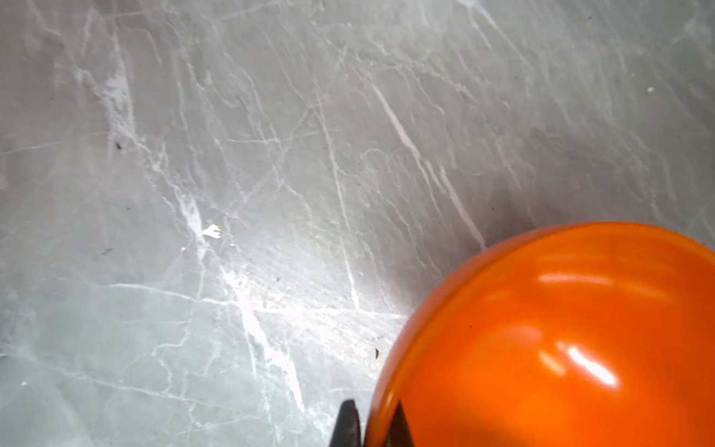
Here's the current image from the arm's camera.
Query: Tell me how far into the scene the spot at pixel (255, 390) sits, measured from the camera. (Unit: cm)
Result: ~17.3cm
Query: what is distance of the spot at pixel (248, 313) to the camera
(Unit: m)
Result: ~0.168m
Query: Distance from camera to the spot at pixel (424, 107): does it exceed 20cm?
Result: No
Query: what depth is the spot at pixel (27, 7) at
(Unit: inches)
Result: ~6.4in
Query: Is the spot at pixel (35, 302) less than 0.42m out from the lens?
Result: Yes
